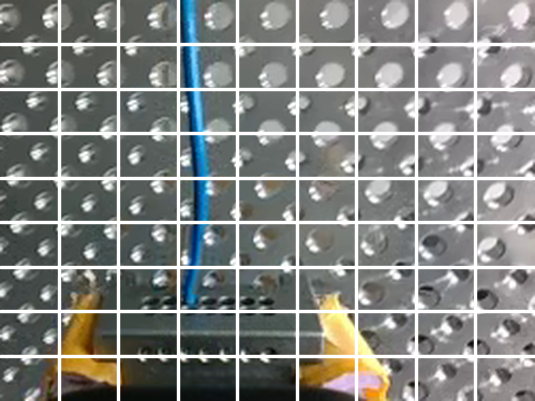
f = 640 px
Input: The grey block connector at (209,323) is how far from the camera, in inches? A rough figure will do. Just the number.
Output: 4
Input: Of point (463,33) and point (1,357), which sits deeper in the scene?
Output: point (1,357)
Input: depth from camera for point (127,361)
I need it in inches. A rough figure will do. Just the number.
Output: 4
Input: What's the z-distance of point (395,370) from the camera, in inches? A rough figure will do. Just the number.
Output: 10
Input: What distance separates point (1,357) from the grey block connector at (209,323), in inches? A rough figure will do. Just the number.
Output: 8
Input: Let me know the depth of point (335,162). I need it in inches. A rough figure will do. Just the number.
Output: 9
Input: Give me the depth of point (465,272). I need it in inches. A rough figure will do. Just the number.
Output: 10
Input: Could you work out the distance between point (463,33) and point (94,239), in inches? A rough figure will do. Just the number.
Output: 6
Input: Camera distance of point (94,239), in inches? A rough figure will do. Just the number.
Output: 10
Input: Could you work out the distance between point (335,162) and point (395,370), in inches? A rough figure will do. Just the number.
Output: 3
